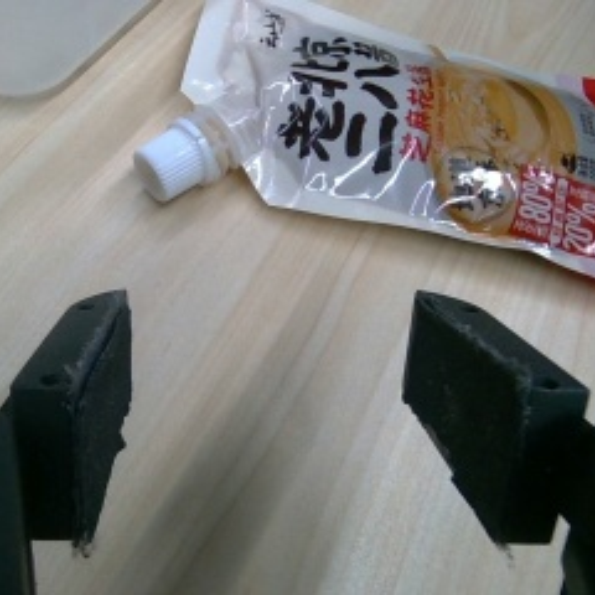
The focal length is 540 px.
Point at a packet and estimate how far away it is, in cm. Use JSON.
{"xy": [383, 130], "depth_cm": 16.4}
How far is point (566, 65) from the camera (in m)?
0.21
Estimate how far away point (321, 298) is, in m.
0.16
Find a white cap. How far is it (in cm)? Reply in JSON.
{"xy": [177, 164], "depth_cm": 15.5}
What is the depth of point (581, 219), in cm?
16.4
